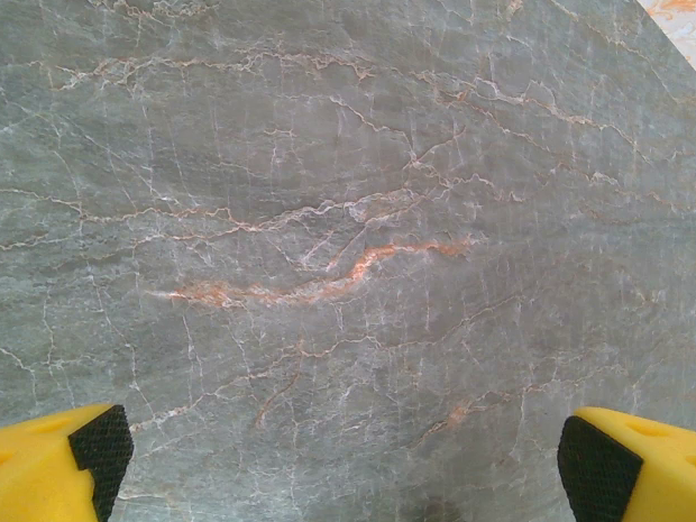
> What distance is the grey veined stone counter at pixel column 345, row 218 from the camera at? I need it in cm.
21.9 cm
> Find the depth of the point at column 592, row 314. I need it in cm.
33.5 cm
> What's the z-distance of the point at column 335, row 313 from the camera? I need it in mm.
217 mm
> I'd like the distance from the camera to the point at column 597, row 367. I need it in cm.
34.2 cm
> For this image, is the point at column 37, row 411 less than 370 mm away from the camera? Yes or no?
Yes
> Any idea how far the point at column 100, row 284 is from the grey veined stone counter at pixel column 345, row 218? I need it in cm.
11.1 cm
